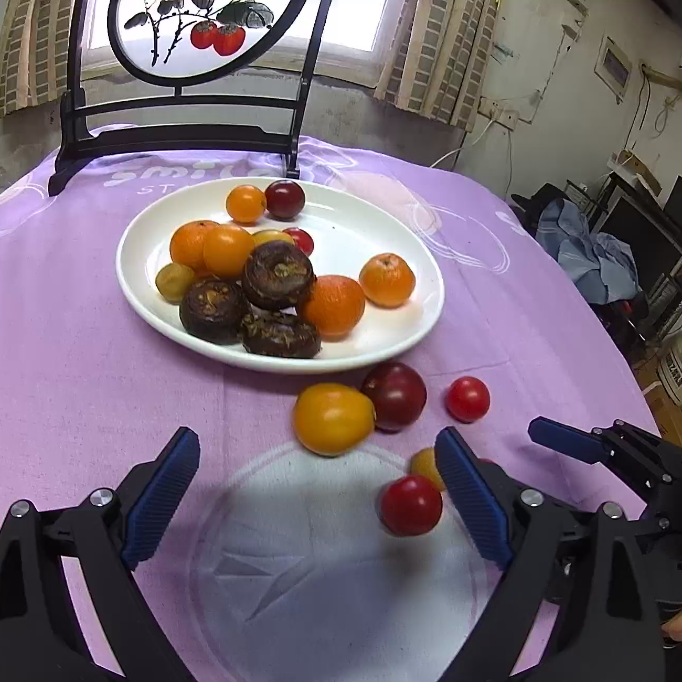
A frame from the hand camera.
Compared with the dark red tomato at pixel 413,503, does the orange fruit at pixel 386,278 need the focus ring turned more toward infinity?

yes

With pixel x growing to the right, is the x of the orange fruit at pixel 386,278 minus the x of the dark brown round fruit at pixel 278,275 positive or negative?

positive

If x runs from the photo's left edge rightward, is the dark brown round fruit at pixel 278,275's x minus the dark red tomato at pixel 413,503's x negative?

yes

